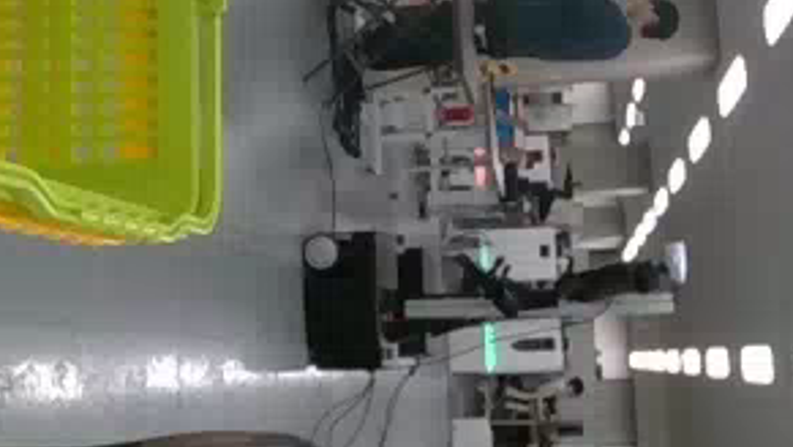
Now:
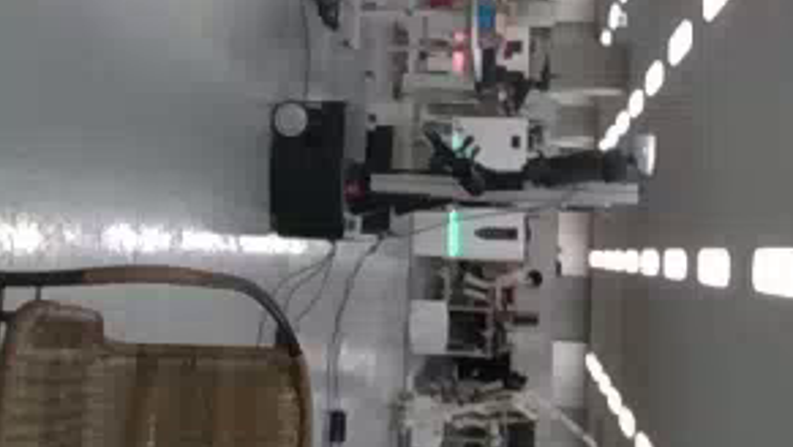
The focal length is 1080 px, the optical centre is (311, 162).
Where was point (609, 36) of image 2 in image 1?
[627, 136]
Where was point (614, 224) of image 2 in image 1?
[652, 330]
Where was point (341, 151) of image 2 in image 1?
[374, 280]
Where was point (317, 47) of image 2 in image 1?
[341, 175]
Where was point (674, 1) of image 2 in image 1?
[689, 98]
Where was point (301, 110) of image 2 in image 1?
[331, 242]
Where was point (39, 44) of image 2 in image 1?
hidden
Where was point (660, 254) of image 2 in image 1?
[702, 353]
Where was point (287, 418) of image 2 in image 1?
out of view
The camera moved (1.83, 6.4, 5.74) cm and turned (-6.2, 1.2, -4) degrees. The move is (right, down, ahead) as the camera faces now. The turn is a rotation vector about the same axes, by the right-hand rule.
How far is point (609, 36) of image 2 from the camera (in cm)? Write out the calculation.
In image 1: (627, 136)
Lens distortion: small
Without the rotation = (627, 136) rotated by (6.2, -1.2, 4) degrees = (610, 40)
Shift in y = 40 − 36 = 4 px, too small to triangulate
Depth by eye ≈ 864.0 cm
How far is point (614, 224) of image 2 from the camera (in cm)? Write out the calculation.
In image 1: (652, 330)
Lens distortion: small
Without the rotation = (652, 330) rotated by (6.2, -1.2, 4) degrees = (615, 233)
Shift in y = 233 − 224 = 9 px, too small to triangulate
Depth by eye ≈ 851.8 cm
